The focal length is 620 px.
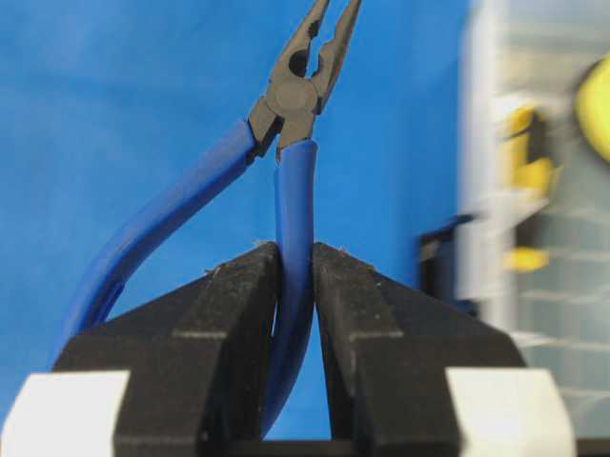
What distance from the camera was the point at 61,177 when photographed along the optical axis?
36.4 cm

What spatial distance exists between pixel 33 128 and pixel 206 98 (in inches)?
4.19

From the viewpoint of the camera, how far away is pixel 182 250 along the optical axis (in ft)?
1.140

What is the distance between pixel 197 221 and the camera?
13.82 inches

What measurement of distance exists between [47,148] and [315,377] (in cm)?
20.8

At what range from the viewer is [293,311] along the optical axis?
0.150 meters

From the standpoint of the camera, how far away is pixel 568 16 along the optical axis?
0.355 meters

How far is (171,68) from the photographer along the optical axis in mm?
375

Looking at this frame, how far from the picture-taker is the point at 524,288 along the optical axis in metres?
0.322

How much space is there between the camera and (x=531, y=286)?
1.057ft

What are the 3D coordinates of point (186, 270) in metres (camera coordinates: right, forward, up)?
(-0.064, 0.345, -0.019)

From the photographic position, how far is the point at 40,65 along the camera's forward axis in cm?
38.3

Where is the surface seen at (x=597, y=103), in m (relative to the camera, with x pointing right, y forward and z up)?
(0.159, 0.332, 0.072)

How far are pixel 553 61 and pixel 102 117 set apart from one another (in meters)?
0.265

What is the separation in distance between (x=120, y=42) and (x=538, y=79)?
0.250 metres

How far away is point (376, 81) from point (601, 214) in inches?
5.67

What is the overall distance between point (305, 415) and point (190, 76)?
20.8 centimetres

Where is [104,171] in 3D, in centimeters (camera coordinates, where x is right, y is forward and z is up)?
(-11.5, 36.2, 3.8)
